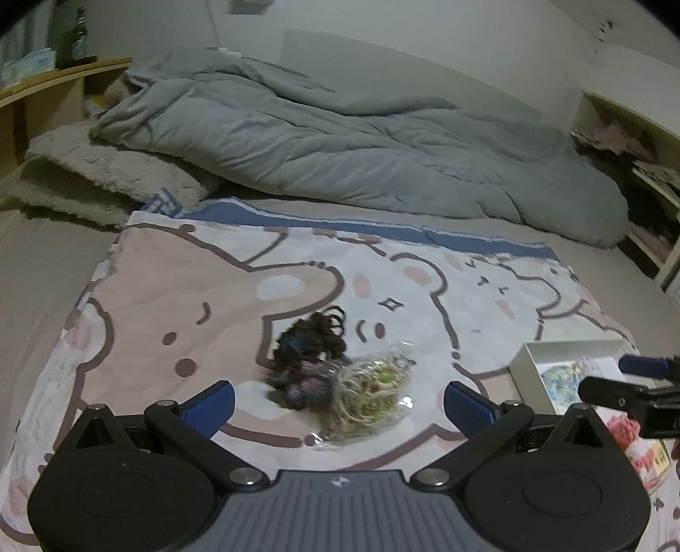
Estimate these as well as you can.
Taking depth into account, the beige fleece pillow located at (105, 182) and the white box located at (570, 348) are 84 cm apart.
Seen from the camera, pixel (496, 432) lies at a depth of 8 cm.
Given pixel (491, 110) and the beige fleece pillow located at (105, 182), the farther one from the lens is pixel (491, 110).
